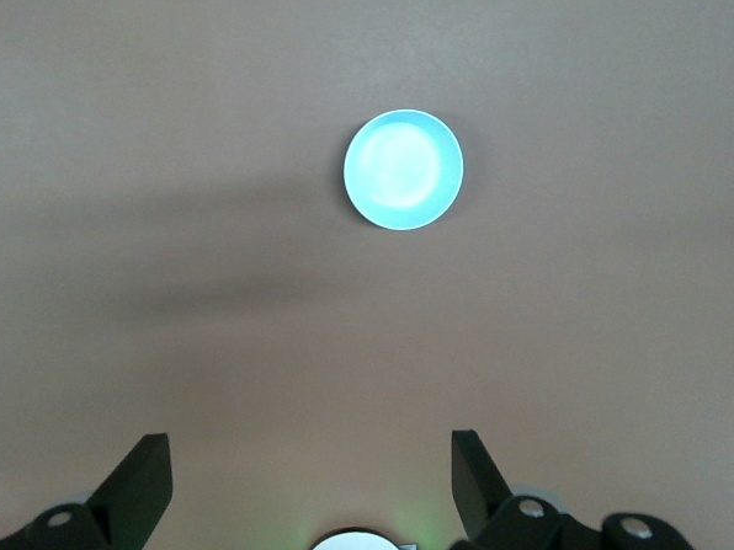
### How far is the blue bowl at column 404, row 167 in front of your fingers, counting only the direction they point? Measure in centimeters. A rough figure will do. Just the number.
36

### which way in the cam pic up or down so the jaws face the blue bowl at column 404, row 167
up

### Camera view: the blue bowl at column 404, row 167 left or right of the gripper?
right

